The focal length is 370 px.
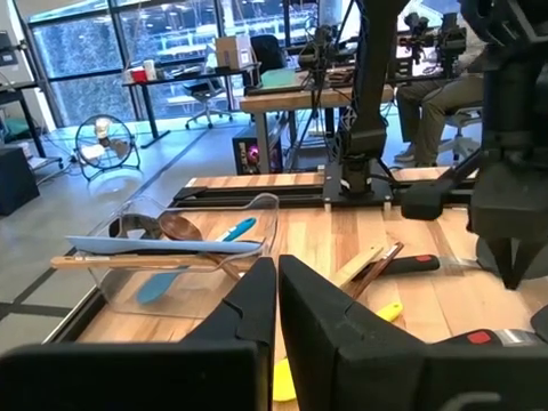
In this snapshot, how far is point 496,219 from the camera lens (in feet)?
0.979

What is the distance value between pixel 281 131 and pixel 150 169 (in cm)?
166.5

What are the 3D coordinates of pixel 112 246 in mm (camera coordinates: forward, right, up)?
(449, -203, -51)

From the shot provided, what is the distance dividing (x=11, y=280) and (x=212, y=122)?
337.3 cm

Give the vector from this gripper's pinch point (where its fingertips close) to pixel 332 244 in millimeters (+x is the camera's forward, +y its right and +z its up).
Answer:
(494, 92, -43)

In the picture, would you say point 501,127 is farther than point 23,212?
No

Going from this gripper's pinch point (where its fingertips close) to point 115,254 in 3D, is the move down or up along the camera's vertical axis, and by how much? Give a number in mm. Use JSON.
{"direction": "down", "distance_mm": 42}

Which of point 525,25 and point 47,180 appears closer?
point 525,25

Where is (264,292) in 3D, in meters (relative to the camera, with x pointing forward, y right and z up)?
(0.079, -0.002, -0.019)

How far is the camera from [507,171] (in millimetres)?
308

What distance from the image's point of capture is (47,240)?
8.387ft

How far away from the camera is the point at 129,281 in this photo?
0.504 m

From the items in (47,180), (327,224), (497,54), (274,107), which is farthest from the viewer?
(47,180)

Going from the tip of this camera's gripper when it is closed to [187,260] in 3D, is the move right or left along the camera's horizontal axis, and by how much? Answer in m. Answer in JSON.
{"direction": "left", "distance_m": 0.116}

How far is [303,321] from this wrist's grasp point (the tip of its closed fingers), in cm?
3.4

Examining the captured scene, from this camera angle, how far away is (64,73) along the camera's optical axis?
4.692 m

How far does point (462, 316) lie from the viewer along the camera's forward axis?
439 mm

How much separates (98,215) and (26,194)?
39.58 inches

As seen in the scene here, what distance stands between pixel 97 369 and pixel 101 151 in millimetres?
4060

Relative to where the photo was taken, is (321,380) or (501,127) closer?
(321,380)

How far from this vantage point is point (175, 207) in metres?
0.773

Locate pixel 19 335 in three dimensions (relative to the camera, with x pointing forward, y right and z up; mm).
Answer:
(1669, -1224, -626)

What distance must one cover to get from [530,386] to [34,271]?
265.7 centimetres

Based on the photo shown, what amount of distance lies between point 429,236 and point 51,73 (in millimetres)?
5524

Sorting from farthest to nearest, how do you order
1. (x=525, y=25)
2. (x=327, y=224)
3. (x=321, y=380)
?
(x=327, y=224)
(x=525, y=25)
(x=321, y=380)

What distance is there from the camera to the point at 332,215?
0.694 m

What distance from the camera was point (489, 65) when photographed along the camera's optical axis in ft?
1.014
